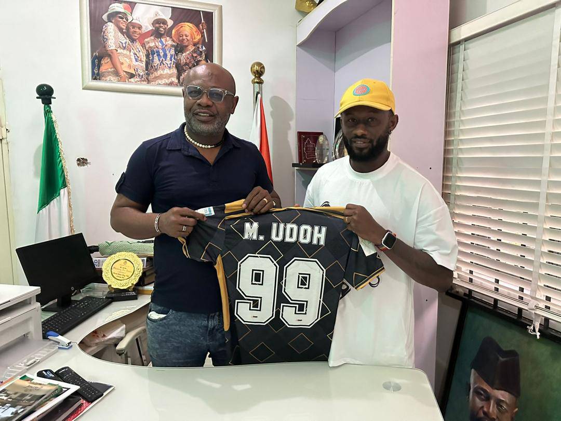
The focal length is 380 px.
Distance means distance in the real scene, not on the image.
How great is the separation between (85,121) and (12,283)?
1211mm

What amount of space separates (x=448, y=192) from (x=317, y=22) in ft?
4.74

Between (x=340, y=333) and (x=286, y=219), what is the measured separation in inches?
17.9

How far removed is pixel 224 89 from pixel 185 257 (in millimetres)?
631

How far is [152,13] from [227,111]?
5.55ft

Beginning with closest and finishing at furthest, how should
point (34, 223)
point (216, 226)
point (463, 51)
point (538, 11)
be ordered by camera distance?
point (216, 226)
point (538, 11)
point (463, 51)
point (34, 223)

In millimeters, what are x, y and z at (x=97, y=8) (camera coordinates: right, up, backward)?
(-1204, 1331, -2525)

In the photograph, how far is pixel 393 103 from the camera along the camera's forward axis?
137 centimetres

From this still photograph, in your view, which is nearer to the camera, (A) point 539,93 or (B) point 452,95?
(A) point 539,93

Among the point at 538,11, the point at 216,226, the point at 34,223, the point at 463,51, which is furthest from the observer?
the point at 34,223

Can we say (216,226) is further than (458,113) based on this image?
No

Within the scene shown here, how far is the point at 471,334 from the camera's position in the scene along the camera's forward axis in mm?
1960

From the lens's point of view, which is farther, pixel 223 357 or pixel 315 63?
pixel 315 63

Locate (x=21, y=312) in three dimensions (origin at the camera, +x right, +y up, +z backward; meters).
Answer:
(-0.98, -0.39, -1.46)

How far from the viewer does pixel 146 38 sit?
2646 millimetres

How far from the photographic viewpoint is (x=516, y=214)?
1.72m

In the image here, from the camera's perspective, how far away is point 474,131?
1.92 metres

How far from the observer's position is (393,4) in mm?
1827

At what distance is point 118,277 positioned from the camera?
7.27ft

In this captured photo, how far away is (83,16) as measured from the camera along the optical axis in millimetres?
2510

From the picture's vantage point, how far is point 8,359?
139 cm

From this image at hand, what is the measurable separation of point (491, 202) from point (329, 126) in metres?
1.56

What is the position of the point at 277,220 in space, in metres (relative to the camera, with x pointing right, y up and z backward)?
(-0.01, -0.03, -1.32)
